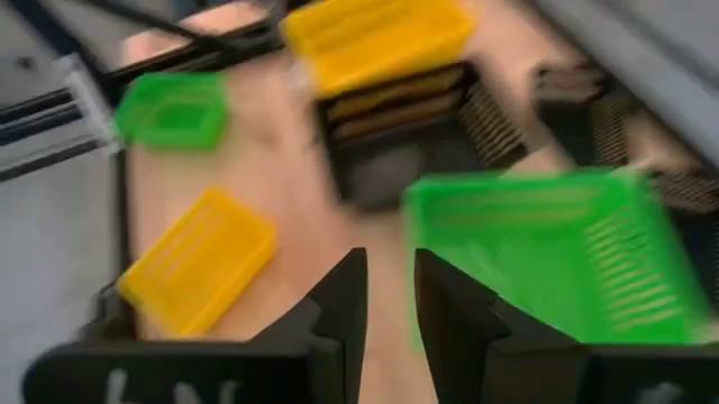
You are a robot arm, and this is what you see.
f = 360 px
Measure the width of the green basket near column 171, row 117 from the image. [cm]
For the green basket near column 171, row 117, the width is 17.1 centimeters.
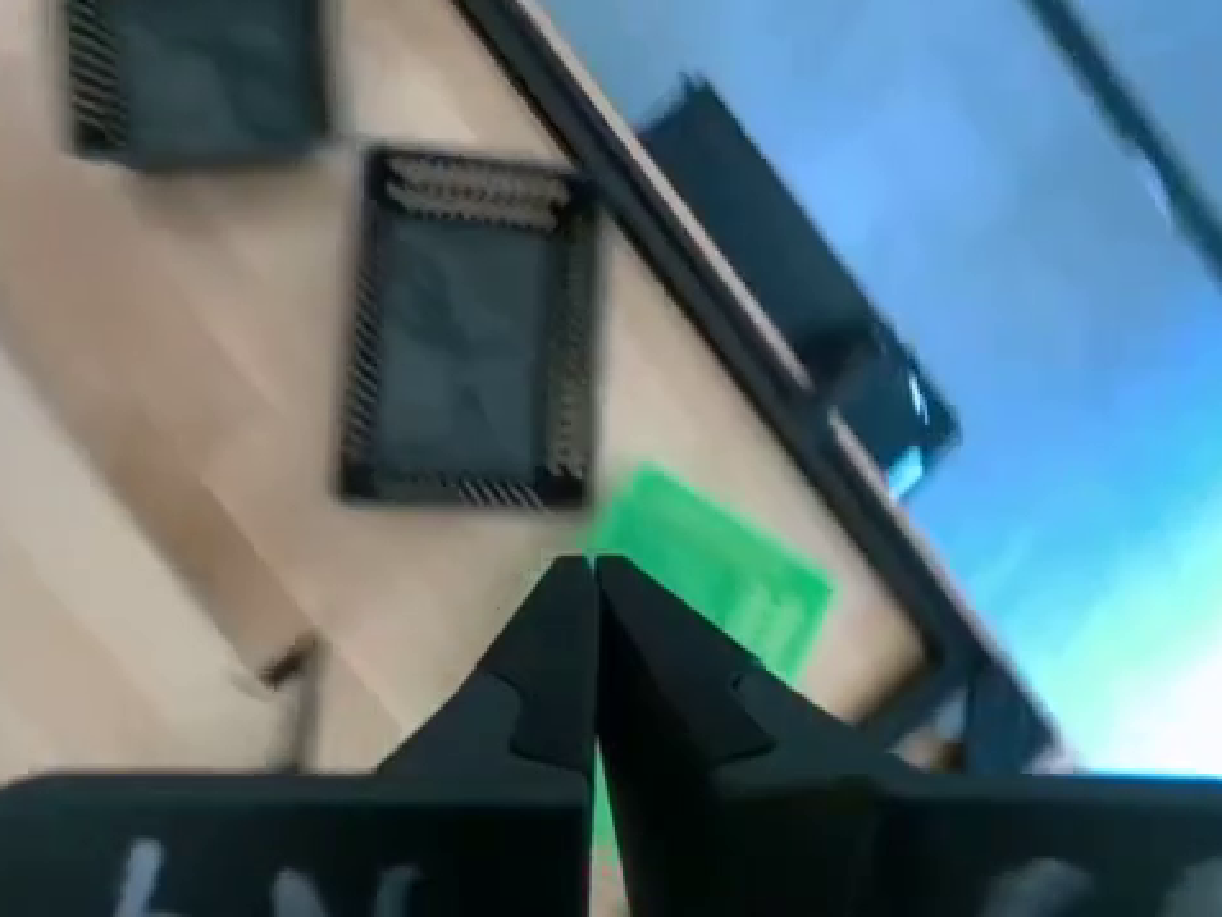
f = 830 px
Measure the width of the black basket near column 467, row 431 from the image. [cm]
For the black basket near column 467, row 431, the width is 11.5 centimeters.
